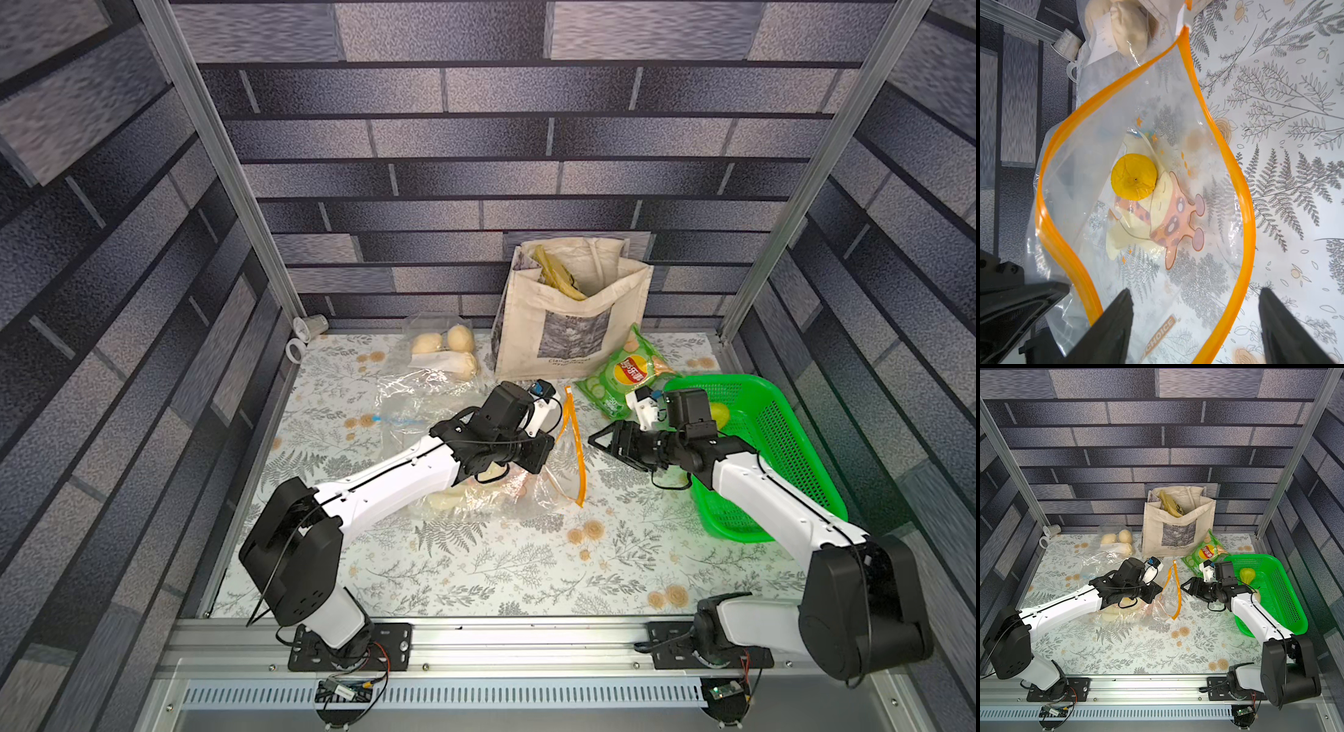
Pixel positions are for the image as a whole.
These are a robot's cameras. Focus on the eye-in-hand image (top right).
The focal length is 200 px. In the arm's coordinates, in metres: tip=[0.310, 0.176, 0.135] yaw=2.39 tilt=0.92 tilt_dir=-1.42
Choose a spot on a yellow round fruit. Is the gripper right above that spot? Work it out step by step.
Yellow round fruit: pixel (1133, 176)
Going straight down, the gripper lands at: (1296, 249)
Gap right in the picture ≈ -0.211 m
Gap up in the picture ≈ 0.070 m
Picture right, in the arm's axes = (cos(yaw), sin(yaw)) = (cos(2.39), sin(2.39)) = (-0.731, 0.683)
Picture up, in the arm's axes = (-sin(yaw), cos(yaw)) = (-0.683, -0.731)
Move = gap right · picture right + gap up · picture up = -0.211 · (-0.731, 0.683) + 0.070 · (-0.683, -0.731) = (0.106, -0.195) m
New position = tip + move = (0.310, 0.176) + (0.106, -0.195) = (0.416, -0.019) m
Length of the move = √(0.106² + (-0.195)²) = 0.222 m
Lined up (within 0.02 m)? 0.222 ≥ 0.02, so no
